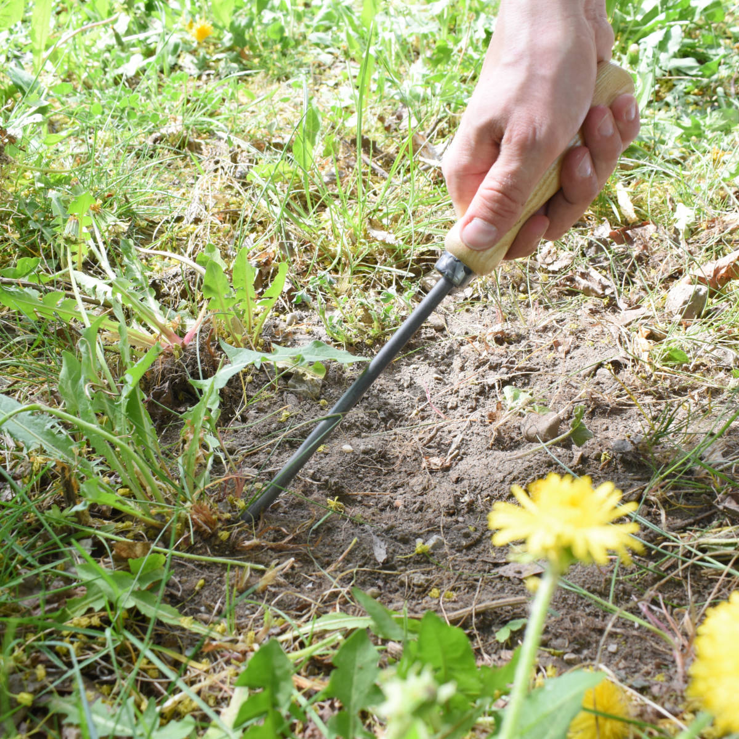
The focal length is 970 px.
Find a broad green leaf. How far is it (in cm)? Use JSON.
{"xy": [292, 355], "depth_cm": 44.6}
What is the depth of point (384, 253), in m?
0.605
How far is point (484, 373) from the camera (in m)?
0.530
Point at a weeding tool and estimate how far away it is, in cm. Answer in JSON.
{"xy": [448, 280], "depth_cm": 46.0}
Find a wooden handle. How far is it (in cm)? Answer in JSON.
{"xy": [547, 182], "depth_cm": 48.2}
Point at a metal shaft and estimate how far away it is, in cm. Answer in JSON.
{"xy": [363, 381], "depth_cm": 46.8}
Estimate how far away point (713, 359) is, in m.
0.518
